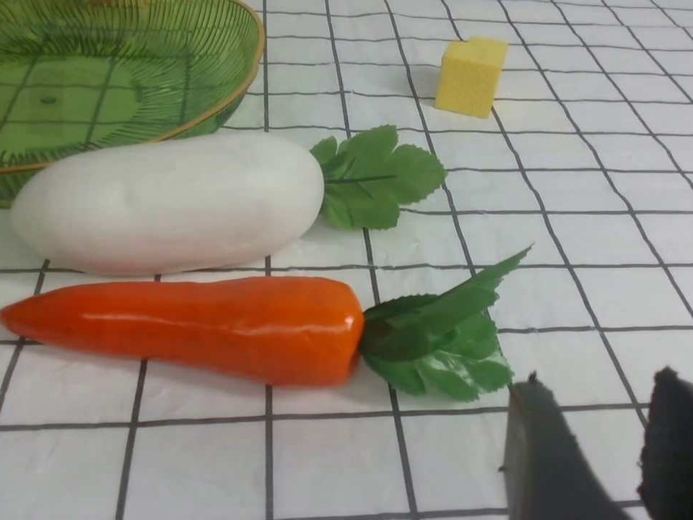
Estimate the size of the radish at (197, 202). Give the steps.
Actual size ≈ 18.8 cm
Endpoints: (13, 228), (443, 168)
Size in the image = √((443 − 13)² + (228 − 168)²) = 434 px
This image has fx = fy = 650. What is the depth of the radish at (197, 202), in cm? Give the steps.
Depth = focal length × actual size / size in the image = 650 × 18.8 / 434 = 28.2 cm
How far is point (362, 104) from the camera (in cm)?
42.4
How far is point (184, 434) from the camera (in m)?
0.24
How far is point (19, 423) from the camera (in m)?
0.24
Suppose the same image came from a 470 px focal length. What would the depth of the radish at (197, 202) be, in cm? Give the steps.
Depth = focal length × actual size / size in the image = 470 × 18.8 / 434 = 20.4 cm
